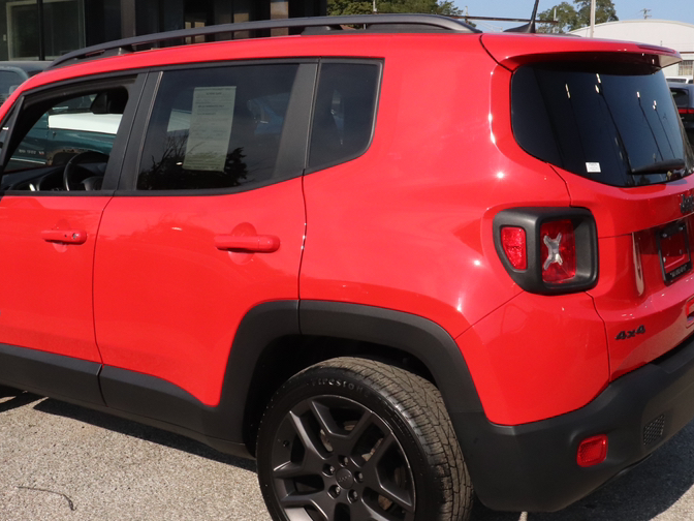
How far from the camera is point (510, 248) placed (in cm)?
282

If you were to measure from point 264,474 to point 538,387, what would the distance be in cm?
109

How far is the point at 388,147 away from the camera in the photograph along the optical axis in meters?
3.05

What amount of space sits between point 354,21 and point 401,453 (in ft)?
4.96

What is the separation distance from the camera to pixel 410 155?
3006 millimetres

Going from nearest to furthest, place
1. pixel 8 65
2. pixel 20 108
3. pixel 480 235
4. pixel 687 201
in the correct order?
pixel 480 235, pixel 687 201, pixel 20 108, pixel 8 65

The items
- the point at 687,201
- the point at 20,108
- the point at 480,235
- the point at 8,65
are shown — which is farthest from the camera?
the point at 8,65

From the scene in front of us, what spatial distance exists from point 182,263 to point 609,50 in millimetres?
1662

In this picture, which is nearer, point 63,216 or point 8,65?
point 63,216

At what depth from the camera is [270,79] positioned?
3.39 metres

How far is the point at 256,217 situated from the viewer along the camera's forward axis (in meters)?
3.25

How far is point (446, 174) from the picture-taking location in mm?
2930

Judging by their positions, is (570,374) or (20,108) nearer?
(570,374)

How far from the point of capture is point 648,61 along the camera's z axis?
347 cm

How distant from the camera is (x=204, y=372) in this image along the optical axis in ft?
11.3

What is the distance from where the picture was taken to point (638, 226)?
309cm

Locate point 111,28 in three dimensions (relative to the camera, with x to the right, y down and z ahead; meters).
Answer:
(-5.39, -5.30, 21.36)

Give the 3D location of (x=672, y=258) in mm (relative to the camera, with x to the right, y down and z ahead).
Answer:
(1145, -5, 3368)

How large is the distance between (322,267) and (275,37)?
962mm

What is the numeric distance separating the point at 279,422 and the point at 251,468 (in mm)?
985

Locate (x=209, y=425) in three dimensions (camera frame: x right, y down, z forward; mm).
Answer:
(-513, 613, 3489)

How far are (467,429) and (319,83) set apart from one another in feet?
4.18

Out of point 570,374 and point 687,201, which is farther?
point 687,201
